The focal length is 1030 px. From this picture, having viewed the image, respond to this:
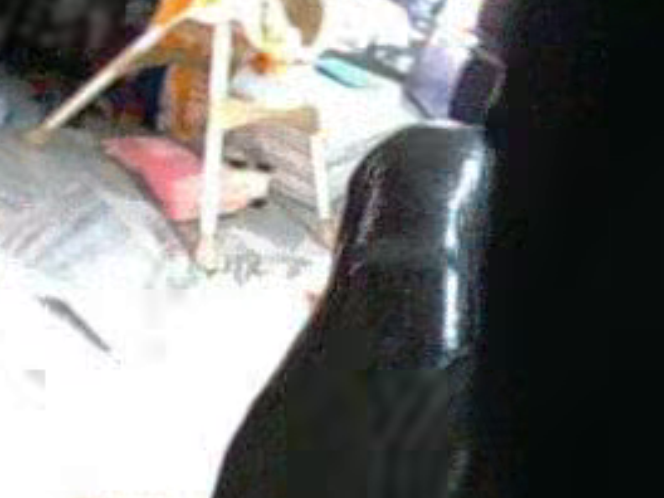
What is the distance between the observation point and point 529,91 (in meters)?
0.055

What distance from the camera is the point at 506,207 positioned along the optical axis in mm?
57

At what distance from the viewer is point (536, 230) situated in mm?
56

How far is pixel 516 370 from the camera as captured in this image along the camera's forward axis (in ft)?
0.190

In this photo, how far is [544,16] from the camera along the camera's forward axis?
0.179 feet

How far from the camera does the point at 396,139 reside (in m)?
0.101

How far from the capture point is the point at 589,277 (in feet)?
0.183

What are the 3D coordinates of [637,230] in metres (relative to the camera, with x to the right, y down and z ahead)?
(0.017, -0.001, 0.055)

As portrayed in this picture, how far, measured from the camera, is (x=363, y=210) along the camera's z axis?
94 millimetres

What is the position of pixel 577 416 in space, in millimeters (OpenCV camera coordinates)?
(14, 9, 58)

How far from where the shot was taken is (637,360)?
56 mm

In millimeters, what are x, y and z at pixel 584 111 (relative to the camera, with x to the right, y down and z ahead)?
(14, -7, 54)
